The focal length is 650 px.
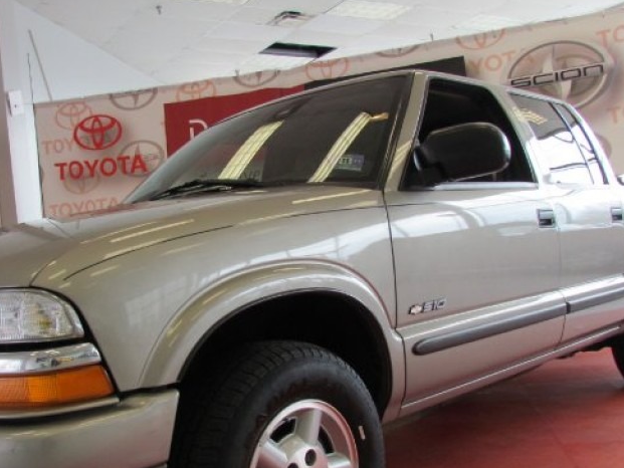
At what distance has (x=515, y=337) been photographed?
7.88 feet

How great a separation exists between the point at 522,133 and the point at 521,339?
0.93 m

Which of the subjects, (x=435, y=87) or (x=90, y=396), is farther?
(x=435, y=87)

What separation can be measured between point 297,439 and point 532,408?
2362 millimetres

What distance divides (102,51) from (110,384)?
10.6m

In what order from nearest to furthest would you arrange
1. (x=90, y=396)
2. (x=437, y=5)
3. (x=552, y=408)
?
(x=90, y=396)
(x=552, y=408)
(x=437, y=5)

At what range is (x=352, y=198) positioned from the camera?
6.39 ft

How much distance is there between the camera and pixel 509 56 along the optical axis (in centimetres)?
648

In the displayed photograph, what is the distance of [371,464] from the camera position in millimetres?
1787

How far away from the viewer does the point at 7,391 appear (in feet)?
4.15

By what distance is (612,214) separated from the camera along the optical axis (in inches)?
125

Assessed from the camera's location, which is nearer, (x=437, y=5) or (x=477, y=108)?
(x=477, y=108)

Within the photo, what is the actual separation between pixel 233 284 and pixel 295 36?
417 inches

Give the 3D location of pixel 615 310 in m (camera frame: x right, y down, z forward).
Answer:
(1.39, 0.36, 3.09)

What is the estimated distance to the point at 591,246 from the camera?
2957 mm

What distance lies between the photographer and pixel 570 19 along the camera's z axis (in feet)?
21.0

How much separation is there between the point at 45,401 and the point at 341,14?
400 inches

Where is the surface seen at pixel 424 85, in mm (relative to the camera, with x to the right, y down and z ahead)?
(398, -527, 2419)

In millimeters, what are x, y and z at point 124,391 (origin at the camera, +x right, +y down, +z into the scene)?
(-390, 326, 1311)

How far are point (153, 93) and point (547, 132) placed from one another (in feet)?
15.4

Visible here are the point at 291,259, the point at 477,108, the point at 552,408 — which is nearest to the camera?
the point at 291,259

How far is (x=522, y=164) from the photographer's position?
2837 mm

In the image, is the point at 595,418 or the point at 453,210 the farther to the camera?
the point at 595,418
